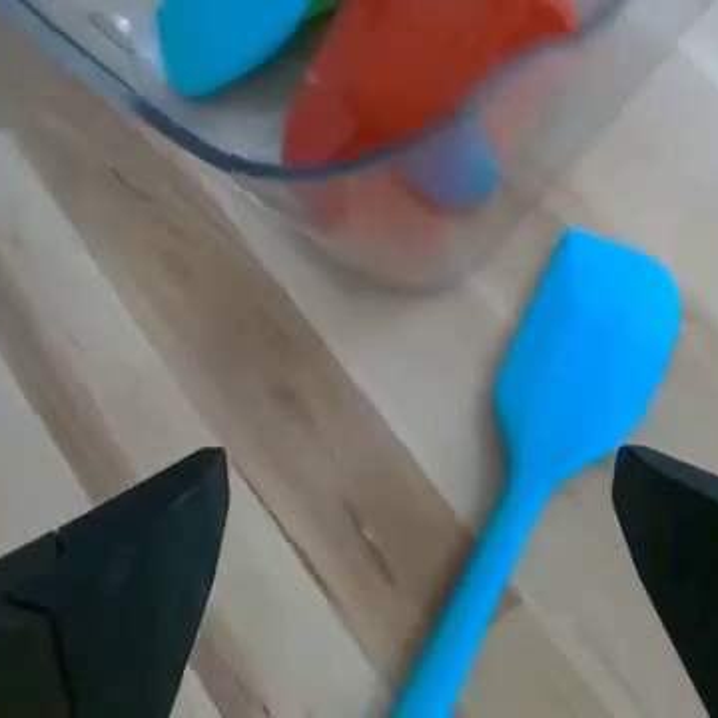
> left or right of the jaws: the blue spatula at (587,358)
right
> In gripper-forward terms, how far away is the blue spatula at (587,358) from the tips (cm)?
around 6.7 cm
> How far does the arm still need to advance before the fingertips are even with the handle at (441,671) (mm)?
around 32 mm
